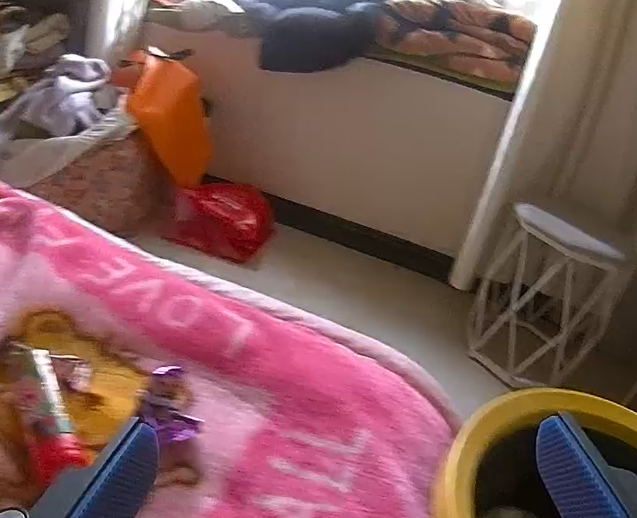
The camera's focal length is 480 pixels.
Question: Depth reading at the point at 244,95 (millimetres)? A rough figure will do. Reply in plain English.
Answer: I'd estimate 1550 mm.

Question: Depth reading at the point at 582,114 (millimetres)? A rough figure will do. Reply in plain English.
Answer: I'd estimate 1101 mm.

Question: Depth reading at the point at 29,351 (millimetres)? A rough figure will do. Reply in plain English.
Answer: I'd estimate 259 mm.

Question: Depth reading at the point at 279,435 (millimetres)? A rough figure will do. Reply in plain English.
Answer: I'd estimate 287 mm.

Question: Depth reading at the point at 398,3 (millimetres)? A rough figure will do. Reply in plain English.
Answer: I'd estimate 1281 mm.

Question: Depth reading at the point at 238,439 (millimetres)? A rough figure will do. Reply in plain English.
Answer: I'd estimate 276 mm.

